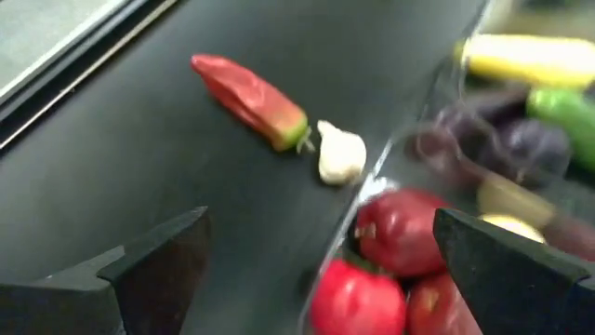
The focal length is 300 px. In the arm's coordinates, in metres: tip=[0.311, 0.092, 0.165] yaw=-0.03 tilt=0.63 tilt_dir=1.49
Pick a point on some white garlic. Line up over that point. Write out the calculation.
White garlic: at (339, 154)
Spot straight below the gripper: (304, 243)
Offset right in the picture ~ 0.030 m
Offset up in the picture ~ 0.074 m
Picture right, in the arm's axes = (cos(yaw), sin(yaw)) = (cos(-0.03), sin(-0.03)) = (1.000, -0.030)
Picture up, in the arm's axes = (-sin(yaw), cos(yaw)) = (0.030, 1.000)
Move = offset right * picture right + offset up * picture up = 0.030 * (1.000, -0.030) + 0.074 * (0.030, 1.000) = (0.032, 0.073) m
Goal = tip + move = (0.311, 0.092) + (0.032, 0.073) = (0.343, 0.165) m
Distance to move = sqrt(0.032**2 + 0.073**2) = 0.080 m
Lined up to begin with (within 0.02 m)? 0.080 >= 0.02, so no
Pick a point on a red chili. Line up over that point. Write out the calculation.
Red chili: at (249, 99)
Spot straight below the gripper: (304, 243)
Offset right in the picture ~ -0.051 m
Offset up in the picture ~ 0.125 m
Picture right, in the arm's axes = (cos(yaw), sin(yaw)) = (cos(-0.03), sin(-0.03)) = (1.000, -0.030)
Picture up, in the arm's axes = (-sin(yaw), cos(yaw)) = (0.030, 1.000)
Move = offset right * picture right + offset up * picture up = -0.051 * (1.000, -0.030) + 0.125 * (0.030, 1.000) = (-0.047, 0.127) m
Goal = tip + move = (0.311, 0.092) + (-0.047, 0.127) = (0.264, 0.219) m
Distance to move = sqrt((-0.047)**2 + 0.127**2) = 0.135 m
Lined up to begin with (within 0.02 m)? 0.135 >= 0.02, so no
